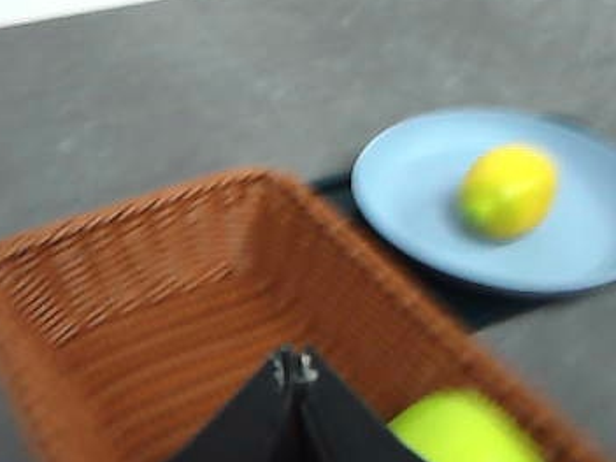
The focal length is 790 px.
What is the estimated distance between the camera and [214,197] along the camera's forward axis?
1.547 ft

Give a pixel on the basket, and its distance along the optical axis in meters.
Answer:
(125,301), 0.456 meters

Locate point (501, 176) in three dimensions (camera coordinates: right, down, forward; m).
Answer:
(0.121, -0.034, 0.500)

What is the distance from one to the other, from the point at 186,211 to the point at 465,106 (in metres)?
0.313

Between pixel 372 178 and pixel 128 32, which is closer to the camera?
pixel 372 178

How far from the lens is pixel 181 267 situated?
0.471 meters

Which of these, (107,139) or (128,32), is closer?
(107,139)

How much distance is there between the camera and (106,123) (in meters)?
0.633

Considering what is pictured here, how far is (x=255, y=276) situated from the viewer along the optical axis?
0.485 m

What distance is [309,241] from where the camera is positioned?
1.488 ft

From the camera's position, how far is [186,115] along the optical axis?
649mm

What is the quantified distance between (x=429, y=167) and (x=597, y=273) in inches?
5.78

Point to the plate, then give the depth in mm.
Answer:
(597,232), 536 mm

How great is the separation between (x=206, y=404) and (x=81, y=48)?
43.9cm

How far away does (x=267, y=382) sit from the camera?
116mm

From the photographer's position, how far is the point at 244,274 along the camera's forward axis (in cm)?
48.6

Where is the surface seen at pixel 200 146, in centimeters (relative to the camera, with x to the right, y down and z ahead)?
(-8.3, -6.5, 61.3)

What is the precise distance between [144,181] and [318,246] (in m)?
0.183

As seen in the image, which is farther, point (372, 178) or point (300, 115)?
point (300, 115)
